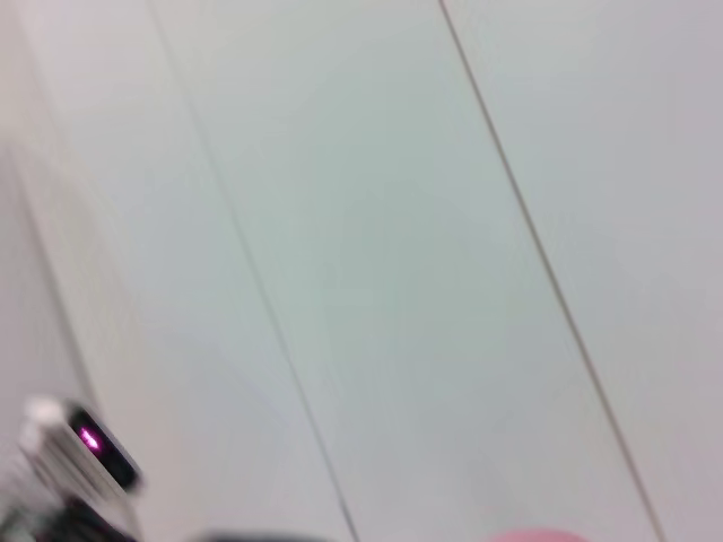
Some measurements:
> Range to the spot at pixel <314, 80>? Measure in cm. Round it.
Approx. 59 cm.
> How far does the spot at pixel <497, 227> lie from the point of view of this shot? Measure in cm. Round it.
Approx. 50 cm.
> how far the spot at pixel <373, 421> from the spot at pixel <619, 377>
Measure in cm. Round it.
Approx. 25 cm.
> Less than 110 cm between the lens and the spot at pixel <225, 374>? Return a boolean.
True
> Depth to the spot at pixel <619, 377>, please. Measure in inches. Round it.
Approx. 18 in.
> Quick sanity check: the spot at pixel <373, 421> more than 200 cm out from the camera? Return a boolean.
False
